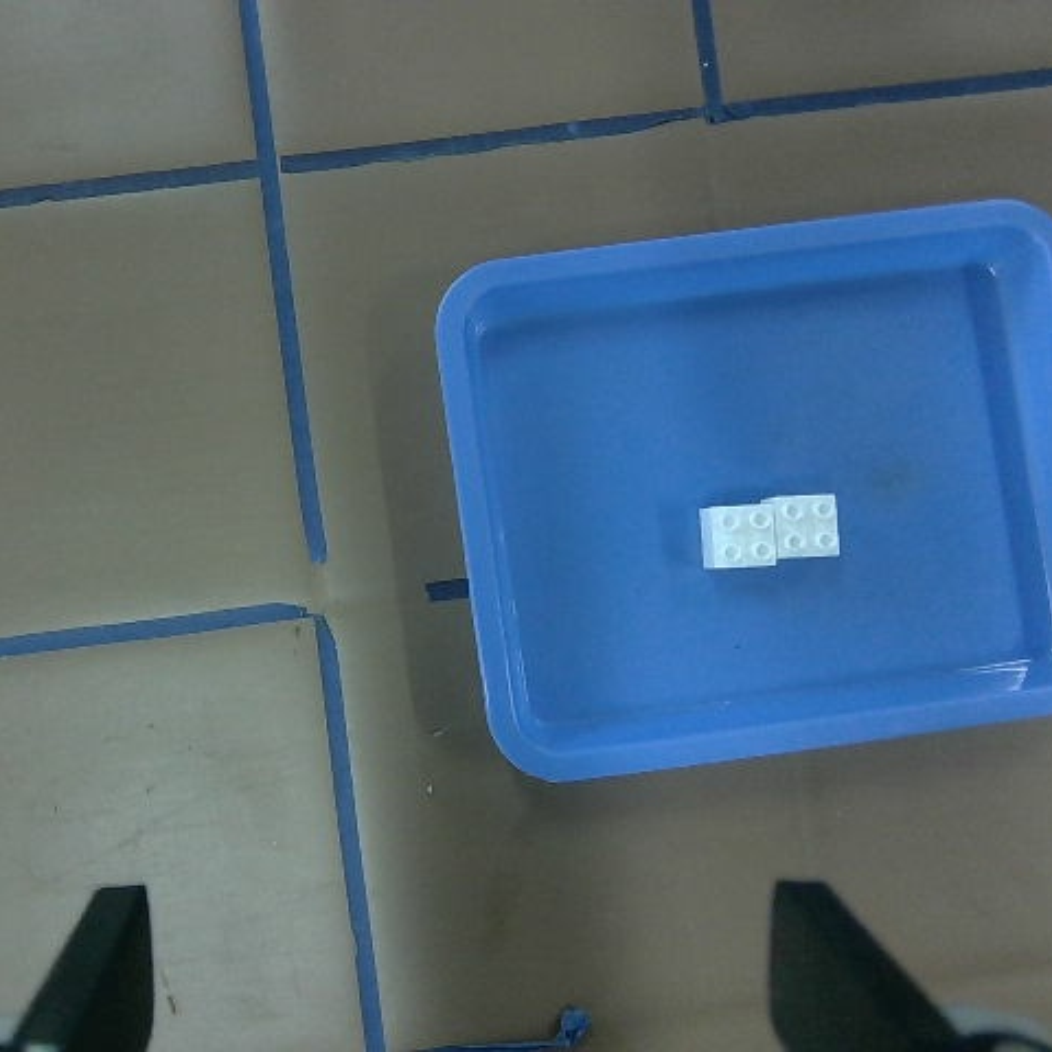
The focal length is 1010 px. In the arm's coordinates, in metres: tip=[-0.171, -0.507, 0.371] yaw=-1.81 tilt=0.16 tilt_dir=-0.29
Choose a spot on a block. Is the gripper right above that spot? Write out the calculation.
Block: at (739, 531)
Going straight down, the gripper lands at: (406, 679)
Error right in the picture ≈ 0.171 m
Error up in the picture ≈ 0.076 m
Picture right, in the arm's axes = (cos(yaw), sin(yaw)) = (cos(-1.81), sin(-1.81)) = (-0.237, -0.972)
Picture up, in the arm's axes = (-sin(yaw), cos(yaw)) = (0.972, -0.237)
Move = error right · picture right + error up · picture up = 0.171 · (-0.237, -0.972) + 0.076 · (0.972, -0.237) = (0.033, -0.184) m
Target = tip + move = (-0.171, -0.507) + (0.033, -0.184) = (-0.138, -0.691) m
Distance to move = √(0.033² + (-0.184)²) = 0.187 m
Lined up (within 0.02 m)? 0.187 ≥ 0.02, so no
